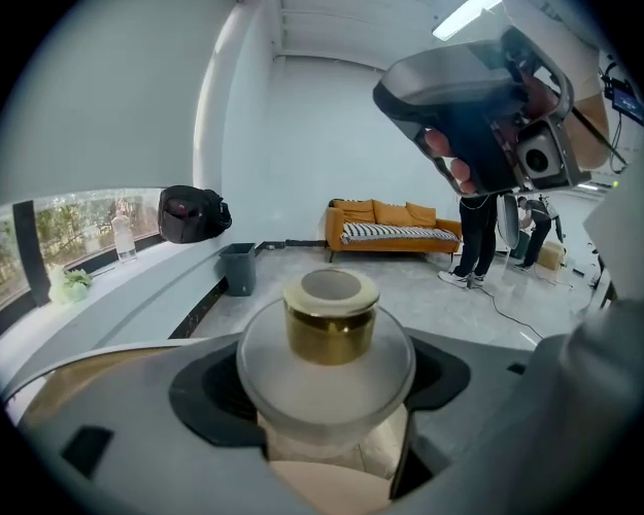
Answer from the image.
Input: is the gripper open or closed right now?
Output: hard to tell, the jar hides the jaws
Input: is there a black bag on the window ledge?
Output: yes, a black bag is sitting on the ledge by the window.
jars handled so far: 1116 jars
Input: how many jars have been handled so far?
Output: 1116 jars have been handled so far.
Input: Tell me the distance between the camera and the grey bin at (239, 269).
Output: approximately 2.9 feet
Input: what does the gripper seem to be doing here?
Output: handling a jar with a gold neck
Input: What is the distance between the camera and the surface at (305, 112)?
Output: approximately 5.2 feet
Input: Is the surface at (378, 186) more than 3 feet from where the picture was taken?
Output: yes
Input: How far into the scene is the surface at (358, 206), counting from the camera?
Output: approximately 6.4 feet
